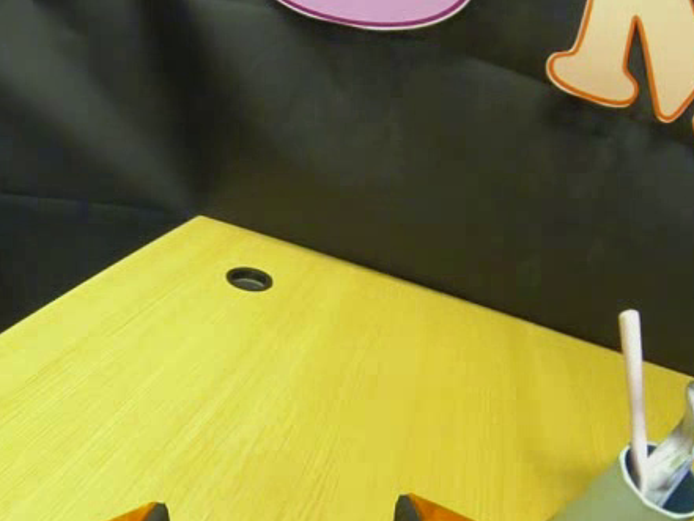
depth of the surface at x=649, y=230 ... 22.9 inches
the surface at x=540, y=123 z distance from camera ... 21.1 inches
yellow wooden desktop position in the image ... x=227, y=397
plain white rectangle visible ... no
